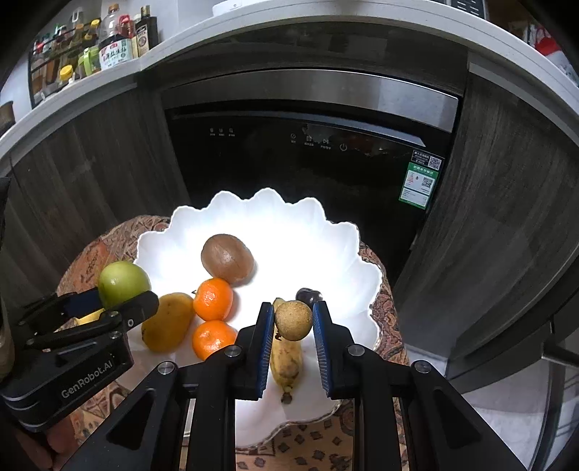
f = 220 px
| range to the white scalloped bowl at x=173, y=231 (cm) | 26.6 |
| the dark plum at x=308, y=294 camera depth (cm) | 22.5 |
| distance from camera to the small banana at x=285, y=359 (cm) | 17.7 |
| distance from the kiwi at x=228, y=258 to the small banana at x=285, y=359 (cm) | 12.1 |
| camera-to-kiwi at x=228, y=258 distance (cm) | 23.3 |
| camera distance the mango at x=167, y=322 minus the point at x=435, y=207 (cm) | -8.6 |
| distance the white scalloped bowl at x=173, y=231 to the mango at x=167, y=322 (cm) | 12.5 |
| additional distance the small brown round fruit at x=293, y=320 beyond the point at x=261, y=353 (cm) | 3.7 |
